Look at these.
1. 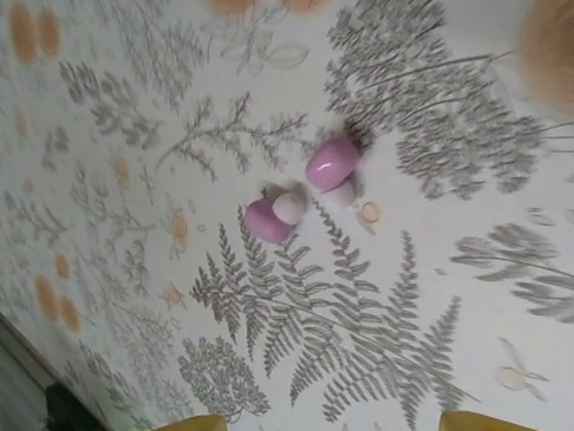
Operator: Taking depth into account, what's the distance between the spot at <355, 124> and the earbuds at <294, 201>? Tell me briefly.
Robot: Just about 4.1cm.
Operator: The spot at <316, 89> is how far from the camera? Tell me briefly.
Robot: Roughly 20.3cm from the viewpoint.
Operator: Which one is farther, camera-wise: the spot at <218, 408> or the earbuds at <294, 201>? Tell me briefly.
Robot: It would be the spot at <218, 408>.
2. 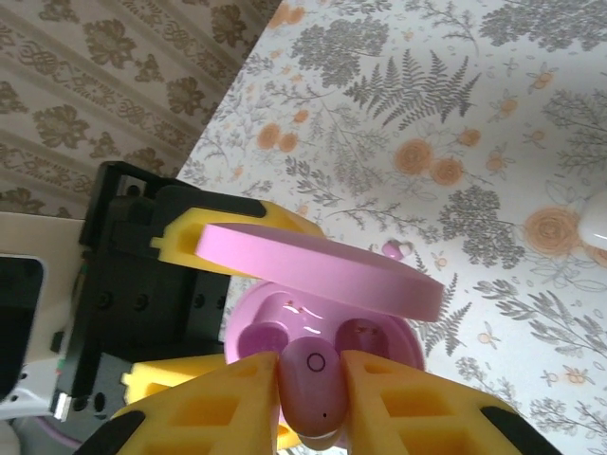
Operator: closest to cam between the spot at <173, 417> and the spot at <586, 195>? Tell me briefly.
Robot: The spot at <173, 417> is nearer.
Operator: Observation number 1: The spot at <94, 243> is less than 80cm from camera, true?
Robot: yes
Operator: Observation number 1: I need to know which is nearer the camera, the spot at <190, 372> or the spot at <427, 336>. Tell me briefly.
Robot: The spot at <427, 336> is in front.
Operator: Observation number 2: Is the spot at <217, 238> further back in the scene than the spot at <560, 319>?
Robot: no
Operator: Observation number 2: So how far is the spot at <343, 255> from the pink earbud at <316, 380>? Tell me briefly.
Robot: Just about 2.9cm.
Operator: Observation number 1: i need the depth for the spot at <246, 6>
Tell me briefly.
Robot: Maybe 22.0cm.
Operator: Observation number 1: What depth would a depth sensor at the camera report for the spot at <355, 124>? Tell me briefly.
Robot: Around 19.3cm.
